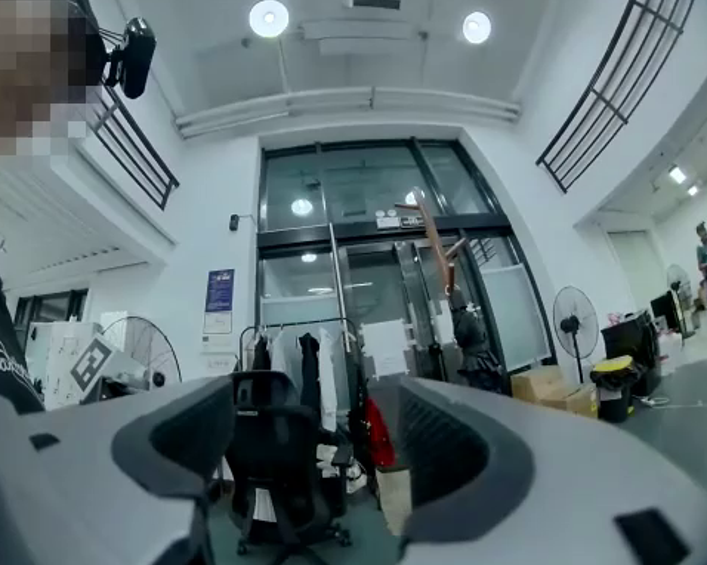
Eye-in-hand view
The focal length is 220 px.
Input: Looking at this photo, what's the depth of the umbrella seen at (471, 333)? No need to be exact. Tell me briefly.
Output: Along the camera's viewing axis, the umbrella seen at (471, 333) is 52 centimeters out.
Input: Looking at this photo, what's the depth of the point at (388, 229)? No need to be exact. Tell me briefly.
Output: Along the camera's viewing axis, the point at (388, 229) is 259 centimeters out.
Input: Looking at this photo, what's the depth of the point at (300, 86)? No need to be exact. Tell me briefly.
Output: Along the camera's viewing axis, the point at (300, 86) is 266 centimeters out.
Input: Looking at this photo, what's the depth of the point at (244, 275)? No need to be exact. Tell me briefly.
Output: Along the camera's viewing axis, the point at (244, 275) is 199 centimeters out.
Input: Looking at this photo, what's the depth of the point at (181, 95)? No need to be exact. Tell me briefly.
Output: Along the camera's viewing axis, the point at (181, 95) is 207 centimeters out.
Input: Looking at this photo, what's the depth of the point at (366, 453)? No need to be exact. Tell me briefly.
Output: Along the camera's viewing axis, the point at (366, 453) is 150 centimeters out.
